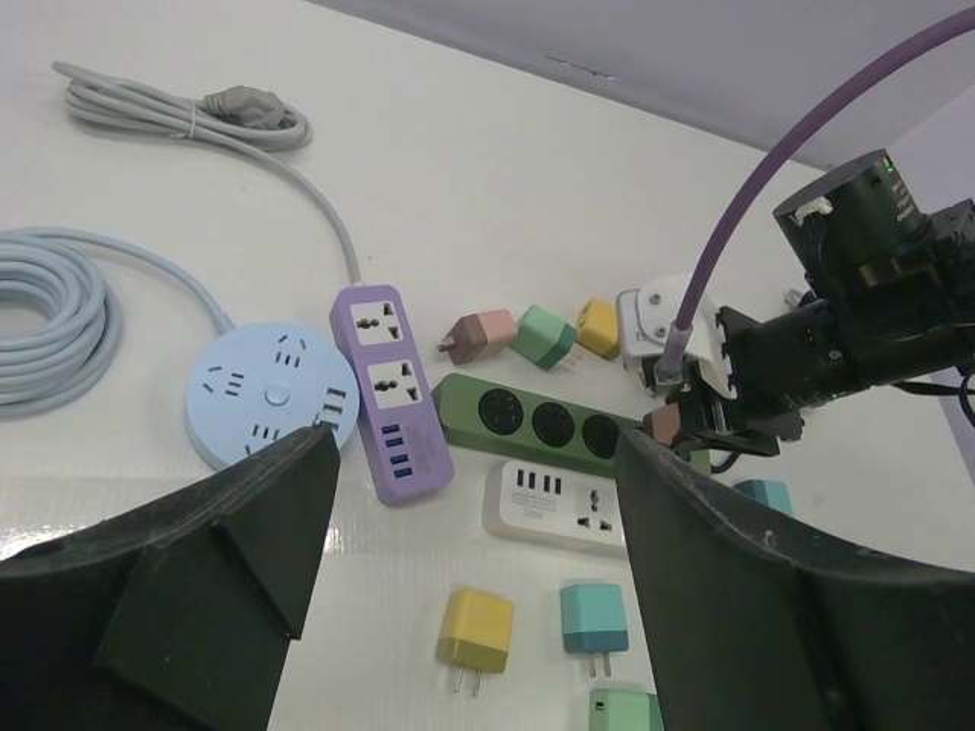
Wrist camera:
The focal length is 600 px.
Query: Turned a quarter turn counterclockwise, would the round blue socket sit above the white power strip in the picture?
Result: no
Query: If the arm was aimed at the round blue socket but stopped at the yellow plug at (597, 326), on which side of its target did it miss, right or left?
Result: right
